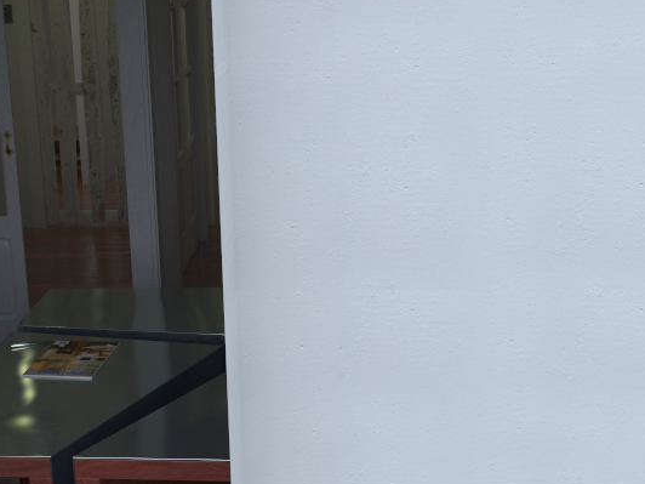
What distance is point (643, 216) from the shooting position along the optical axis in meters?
1.91

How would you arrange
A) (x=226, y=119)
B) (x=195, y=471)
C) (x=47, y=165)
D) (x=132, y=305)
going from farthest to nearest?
1. (x=47, y=165)
2. (x=132, y=305)
3. (x=195, y=471)
4. (x=226, y=119)

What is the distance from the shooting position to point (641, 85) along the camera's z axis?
1.85 meters

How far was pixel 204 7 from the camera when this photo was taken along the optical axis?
24.4ft

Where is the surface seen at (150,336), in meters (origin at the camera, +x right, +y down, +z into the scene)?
(-0.57, 0.32, 3.55)

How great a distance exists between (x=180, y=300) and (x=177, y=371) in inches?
28.1

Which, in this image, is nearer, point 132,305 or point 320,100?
point 320,100

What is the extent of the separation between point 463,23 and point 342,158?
0.30 meters

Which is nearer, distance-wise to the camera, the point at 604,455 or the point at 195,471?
the point at 604,455

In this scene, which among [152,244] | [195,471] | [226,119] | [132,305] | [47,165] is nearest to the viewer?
[226,119]

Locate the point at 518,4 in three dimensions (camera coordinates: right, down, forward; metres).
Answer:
(0.32, -0.39, 1.82)

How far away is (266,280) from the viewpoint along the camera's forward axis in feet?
6.40

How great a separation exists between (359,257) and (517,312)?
0.29 m

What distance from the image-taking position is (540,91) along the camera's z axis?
6.09ft

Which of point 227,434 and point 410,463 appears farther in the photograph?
point 227,434

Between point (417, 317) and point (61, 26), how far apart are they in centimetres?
613

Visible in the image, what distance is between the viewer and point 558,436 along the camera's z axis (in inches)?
79.2

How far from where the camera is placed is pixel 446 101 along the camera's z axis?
1863 millimetres

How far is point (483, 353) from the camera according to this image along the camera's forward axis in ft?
6.48

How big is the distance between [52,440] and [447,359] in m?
1.22

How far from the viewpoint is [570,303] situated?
6.39 ft

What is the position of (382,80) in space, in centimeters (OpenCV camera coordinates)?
(10, -28, 186)

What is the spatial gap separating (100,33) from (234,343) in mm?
7970
